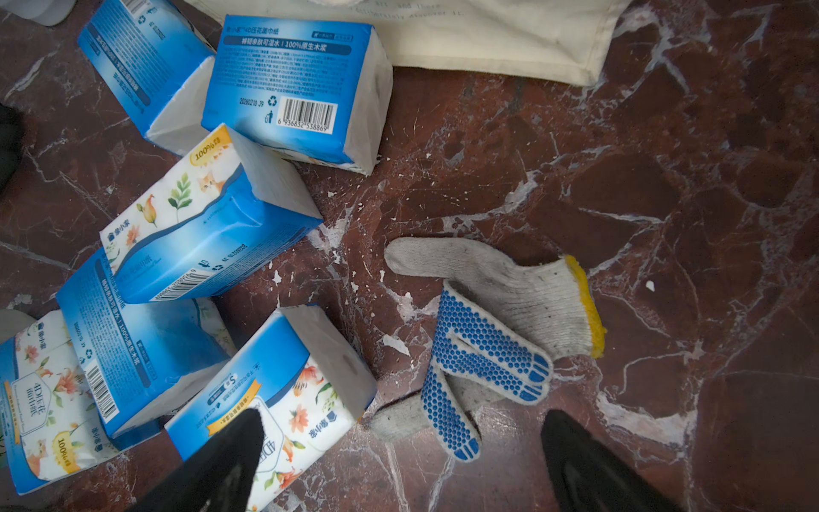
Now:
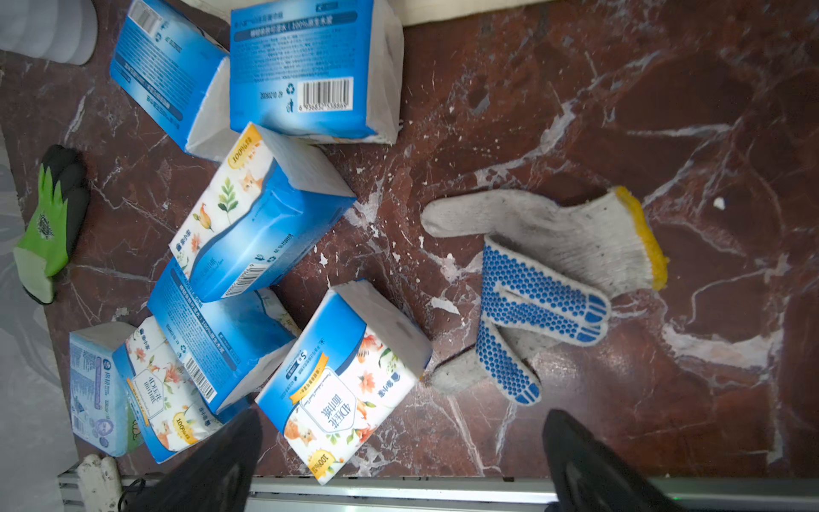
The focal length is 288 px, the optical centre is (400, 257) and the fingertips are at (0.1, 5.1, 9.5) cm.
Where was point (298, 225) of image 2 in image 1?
[255, 237]
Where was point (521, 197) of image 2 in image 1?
[482, 249]
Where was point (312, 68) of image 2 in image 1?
[298, 86]
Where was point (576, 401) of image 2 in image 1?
[513, 461]
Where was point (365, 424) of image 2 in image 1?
[289, 467]
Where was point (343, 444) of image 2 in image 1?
[260, 489]
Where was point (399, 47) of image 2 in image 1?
[387, 88]
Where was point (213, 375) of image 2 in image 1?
[119, 390]
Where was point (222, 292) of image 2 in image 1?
[152, 294]
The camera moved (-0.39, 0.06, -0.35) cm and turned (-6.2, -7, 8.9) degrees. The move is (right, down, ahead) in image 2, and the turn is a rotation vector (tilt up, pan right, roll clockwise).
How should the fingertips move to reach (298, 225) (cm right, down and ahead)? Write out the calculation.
Match in image 1: (255, 237)
Lens distortion: small
With the camera's turn undone = (255, 237) rotated by (6.2, 7, -8.9) degrees = (292, 226)
Parallax in x = 292 - 298 = -6 px, too small to triangulate
Estimated depth ~ 22.7 cm
Right of the camera ~ -8.0 cm
Down from the camera ~ -2.3 cm
Offset = (right, down, depth) - fingertips = (-8.0, -2.3, 22.7) - (0.1, 5.1, 9.5) = (-8.1, -7.4, 13.2) cm
Would the fingertips close on that exact spot? no
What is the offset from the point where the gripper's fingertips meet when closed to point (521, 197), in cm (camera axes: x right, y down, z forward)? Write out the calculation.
Match in image 1: (482, 249)
Lens distortion: small
With the camera's turn undone = (482, 249) rotated by (6.2, 7, -8.9) degrees = (518, 200)
Parallax in x = 518 - 521 = -3 px, too small to triangulate
Estimated depth ~ 22.7 cm
Right of the camera ~ 9.6 cm
Down from the camera ~ -4.4 cm
Offset = (right, down, depth) - fingertips = (9.6, -4.4, 22.7) - (0.1, 5.1, 9.5) = (9.5, -9.5, 13.2) cm
Would the fingertips close on that exact spot? no
